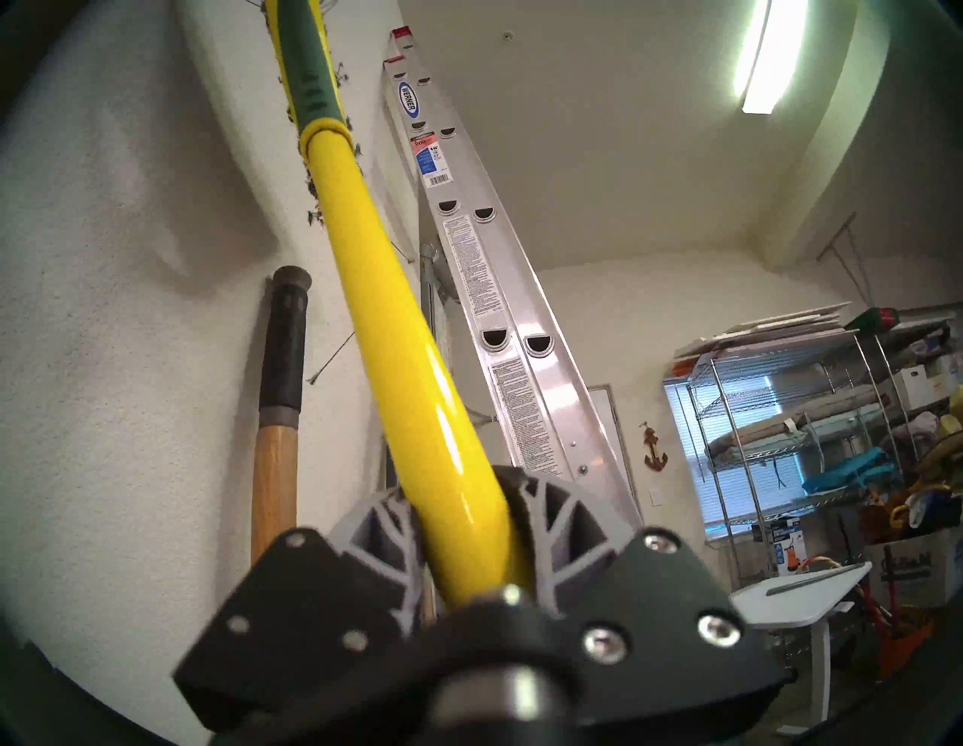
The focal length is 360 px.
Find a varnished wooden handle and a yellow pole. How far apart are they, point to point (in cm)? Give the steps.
Varnished wooden handle: pixel (275, 452), depth: about 28.6 cm
Yellow pole: pixel (446, 475), depth: about 9.6 cm
Gap in the image plane: about 16.2 cm
Depth gap = 28.6 - 9.6 = 19.0 cm
Distance = sqrt(gap in the image plane^2 + depth gap^2) = sqrt(16.2^2 + 19.0^2) = 25.0 cm
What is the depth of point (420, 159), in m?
0.754
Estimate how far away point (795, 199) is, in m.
2.389
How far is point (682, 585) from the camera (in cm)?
6.3
